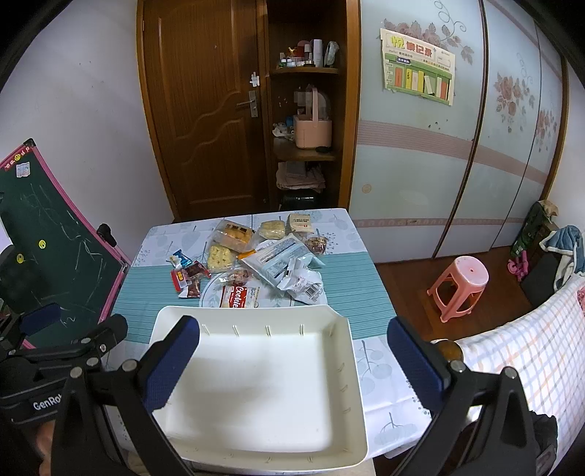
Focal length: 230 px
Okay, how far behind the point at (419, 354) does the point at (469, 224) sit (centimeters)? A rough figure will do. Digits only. 113
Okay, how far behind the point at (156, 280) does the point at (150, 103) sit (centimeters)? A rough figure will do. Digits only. 57
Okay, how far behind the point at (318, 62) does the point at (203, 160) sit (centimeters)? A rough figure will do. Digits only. 70
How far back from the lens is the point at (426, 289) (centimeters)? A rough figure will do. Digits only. 122
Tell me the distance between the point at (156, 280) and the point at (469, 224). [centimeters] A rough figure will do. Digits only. 174
